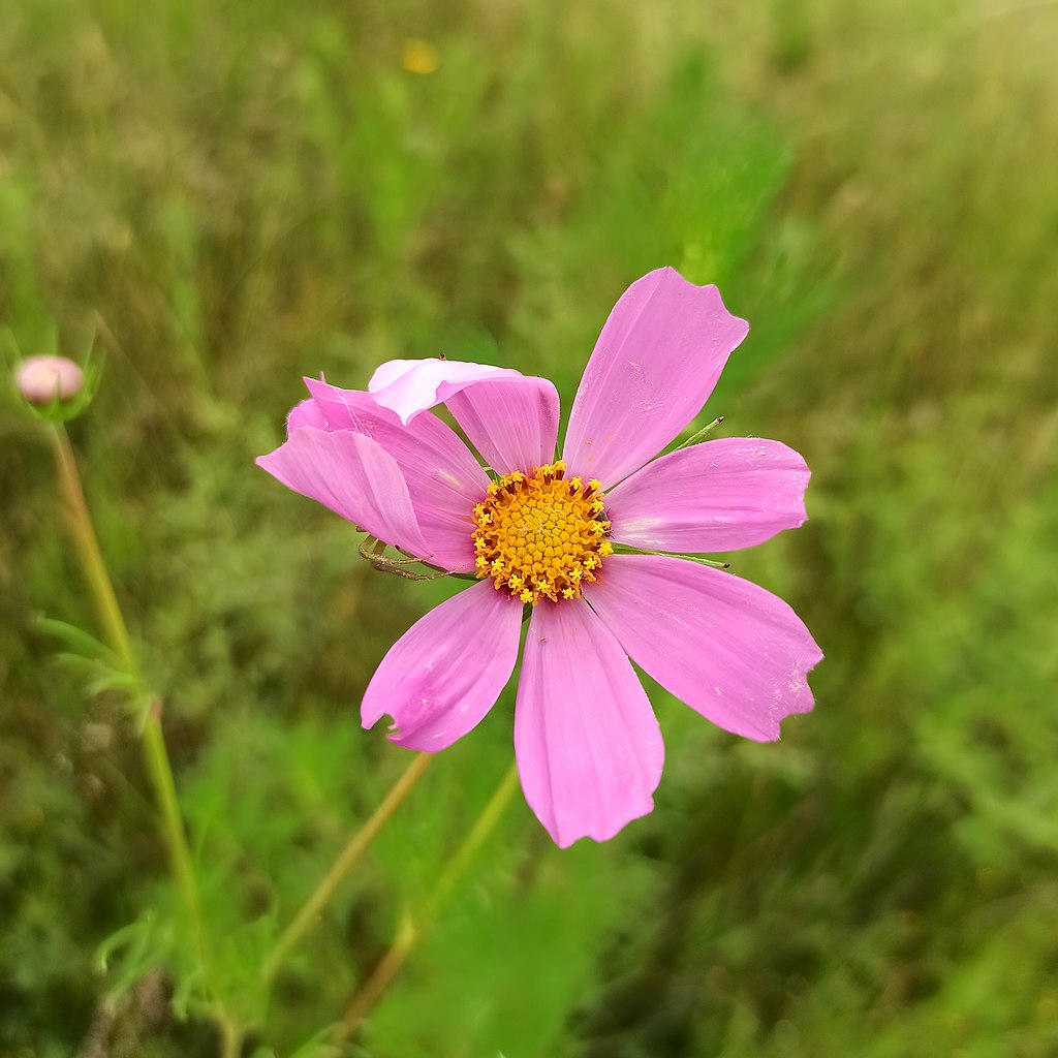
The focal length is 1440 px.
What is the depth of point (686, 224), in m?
0.188
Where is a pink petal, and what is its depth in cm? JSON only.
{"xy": [582, 727], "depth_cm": 16.3}
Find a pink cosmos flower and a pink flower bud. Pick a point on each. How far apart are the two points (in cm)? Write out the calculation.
Pink cosmos flower: at (570, 553), depth ≈ 17.3 cm
Pink flower bud: at (49, 379), depth ≈ 17.3 cm
Offset across the image ≈ 6.6 cm
Depth offset = 17.3 - 17.3 = 0.0 cm
Total distance = sqrt(offset across the image^2 + depth offset^2) = sqrt(6.6^2 + 0.0^2) = 6.6 cm
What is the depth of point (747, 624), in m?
0.163
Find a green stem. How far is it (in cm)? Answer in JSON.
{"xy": [128, 658], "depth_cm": 17.8}
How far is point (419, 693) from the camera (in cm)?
15.8
